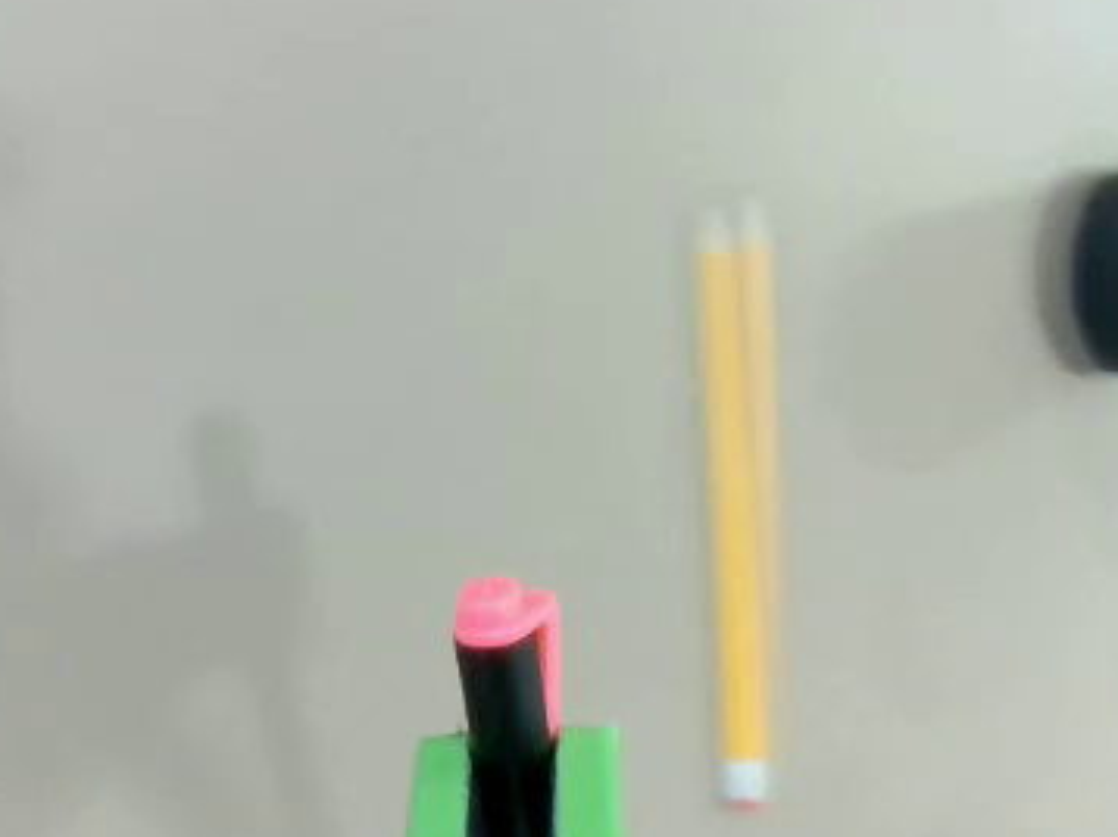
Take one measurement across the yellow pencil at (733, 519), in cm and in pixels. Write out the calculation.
True size ≈ 17.6 cm
Opposite edges: (718, 222), (748, 802)
Size in the image = √((748 − 718)² + (802 − 222)²) = 581 px
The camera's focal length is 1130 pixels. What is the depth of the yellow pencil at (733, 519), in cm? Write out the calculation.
Depth = focal length × true size / size in the image = 1130 × 17.6 / 581 = 34.2 cm
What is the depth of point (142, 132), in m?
0.236
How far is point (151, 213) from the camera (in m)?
0.240
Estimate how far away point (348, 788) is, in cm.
28.1
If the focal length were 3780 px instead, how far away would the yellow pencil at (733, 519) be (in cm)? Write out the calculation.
Depth = focal length × true size / size in the image = 3780 × 17.6 / 581 = 114.5 cm
